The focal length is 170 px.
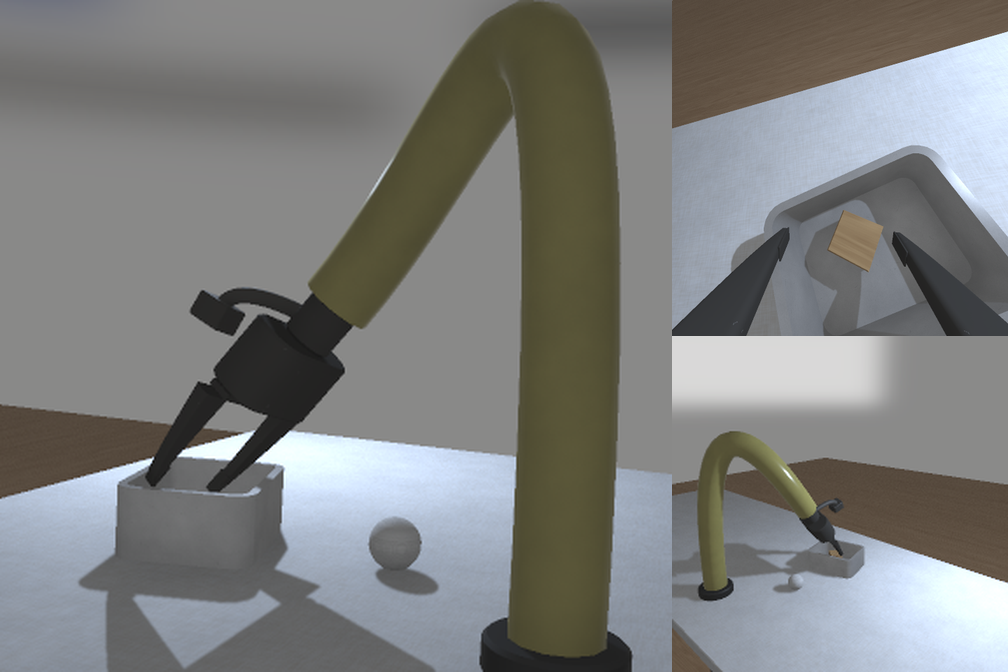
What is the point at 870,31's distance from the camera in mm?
1437

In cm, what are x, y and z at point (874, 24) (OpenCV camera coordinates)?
(28.8, -123.6, 146.2)

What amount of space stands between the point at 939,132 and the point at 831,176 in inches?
5.41

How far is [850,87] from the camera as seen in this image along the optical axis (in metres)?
0.26

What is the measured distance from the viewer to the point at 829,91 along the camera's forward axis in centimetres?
26.4

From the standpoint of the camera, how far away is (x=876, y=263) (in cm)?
15.7

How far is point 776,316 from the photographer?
15.5 centimetres

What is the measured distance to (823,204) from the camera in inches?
6.33

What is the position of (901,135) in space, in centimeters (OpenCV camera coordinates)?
(7.5, -3.9, 21.0)

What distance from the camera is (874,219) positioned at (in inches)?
6.82

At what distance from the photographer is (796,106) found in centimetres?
26.3

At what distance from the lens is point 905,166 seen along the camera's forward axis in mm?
160

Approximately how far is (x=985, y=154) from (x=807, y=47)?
1.78 meters

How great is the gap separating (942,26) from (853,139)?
65.11 inches

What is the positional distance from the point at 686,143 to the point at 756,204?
19.5 centimetres

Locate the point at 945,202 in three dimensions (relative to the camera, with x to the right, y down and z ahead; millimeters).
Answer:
(85, 28, 140)
